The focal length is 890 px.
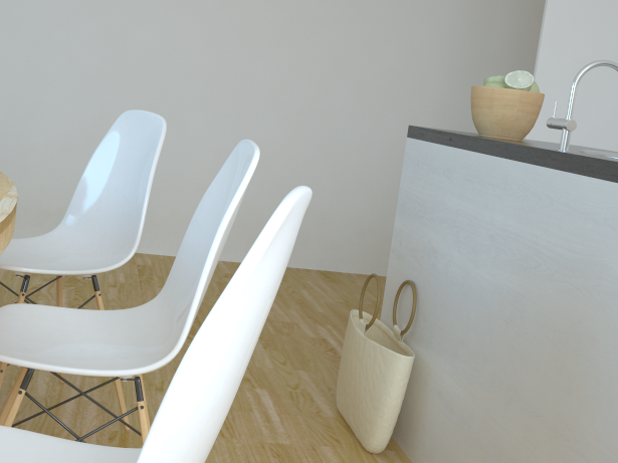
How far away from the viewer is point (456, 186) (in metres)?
2.50

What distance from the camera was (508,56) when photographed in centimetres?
531

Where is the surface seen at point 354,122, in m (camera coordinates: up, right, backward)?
(0.64, 0.26, -5.18)

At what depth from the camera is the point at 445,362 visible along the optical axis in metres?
2.47

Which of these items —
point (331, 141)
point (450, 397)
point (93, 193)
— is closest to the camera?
point (450, 397)

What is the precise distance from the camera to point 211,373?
34.5 inches

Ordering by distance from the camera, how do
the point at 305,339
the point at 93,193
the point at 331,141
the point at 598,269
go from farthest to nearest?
1. the point at 331,141
2. the point at 305,339
3. the point at 93,193
4. the point at 598,269

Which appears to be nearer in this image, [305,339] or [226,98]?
[305,339]

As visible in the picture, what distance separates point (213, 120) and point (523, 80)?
2.71 m

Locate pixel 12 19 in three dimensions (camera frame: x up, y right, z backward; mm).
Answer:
(1149, -1605, -4658)

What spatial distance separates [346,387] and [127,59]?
2713 millimetres

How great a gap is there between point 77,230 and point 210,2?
2.57 metres

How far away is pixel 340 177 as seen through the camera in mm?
5221

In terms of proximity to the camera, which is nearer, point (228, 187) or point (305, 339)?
point (228, 187)

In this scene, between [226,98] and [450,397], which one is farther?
[226,98]

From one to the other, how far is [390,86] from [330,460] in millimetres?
3059

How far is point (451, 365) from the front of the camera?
2426 mm

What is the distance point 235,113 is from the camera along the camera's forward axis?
502 centimetres

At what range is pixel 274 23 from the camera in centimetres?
498

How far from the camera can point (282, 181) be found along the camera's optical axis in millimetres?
5150

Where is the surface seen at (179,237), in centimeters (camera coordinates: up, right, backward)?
(-4, -74, -507)

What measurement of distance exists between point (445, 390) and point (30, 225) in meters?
3.13

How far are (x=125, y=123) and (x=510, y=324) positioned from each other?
1268mm
